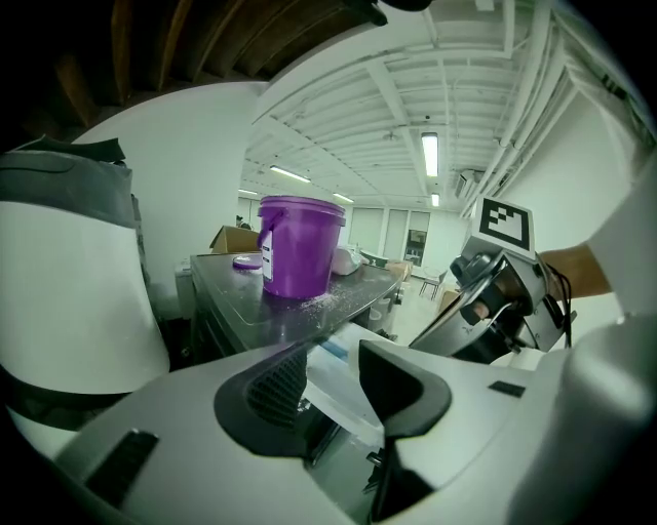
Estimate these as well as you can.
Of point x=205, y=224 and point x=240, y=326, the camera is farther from point x=205, y=224.
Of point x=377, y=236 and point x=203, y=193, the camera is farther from point x=377, y=236.
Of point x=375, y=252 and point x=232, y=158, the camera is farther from point x=375, y=252.
